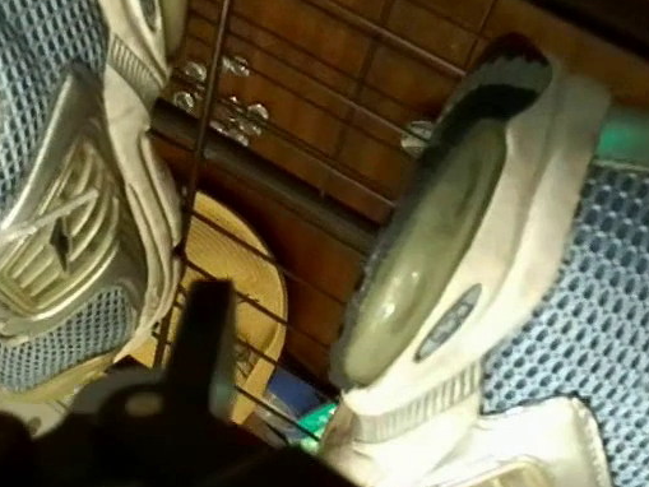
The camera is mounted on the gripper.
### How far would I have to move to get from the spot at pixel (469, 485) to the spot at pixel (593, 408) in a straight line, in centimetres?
4.5 cm.

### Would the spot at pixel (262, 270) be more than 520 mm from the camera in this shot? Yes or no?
Yes.

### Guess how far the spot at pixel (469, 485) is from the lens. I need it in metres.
0.253 m.

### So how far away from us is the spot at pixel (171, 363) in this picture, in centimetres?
12.7 cm.

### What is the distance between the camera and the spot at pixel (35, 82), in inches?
10.3 in.

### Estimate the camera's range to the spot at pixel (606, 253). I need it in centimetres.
21.0 cm.

